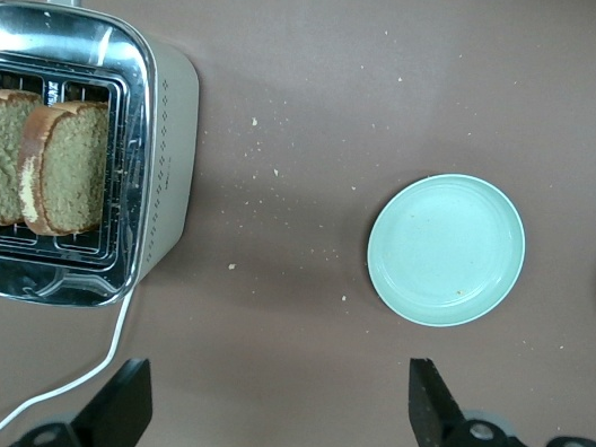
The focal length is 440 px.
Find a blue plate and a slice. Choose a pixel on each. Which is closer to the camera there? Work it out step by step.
Blue plate: at (447, 237), depth ~ 56.0 cm
Slice: at (63, 147), depth ~ 32.6 cm
Compare the depths: 32.6 < 56.0
Closer to the camera: slice
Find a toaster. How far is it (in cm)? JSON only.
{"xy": [63, 51], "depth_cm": 33.4}
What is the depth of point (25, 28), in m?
0.331
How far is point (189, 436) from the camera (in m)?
0.613
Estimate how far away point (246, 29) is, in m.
0.508
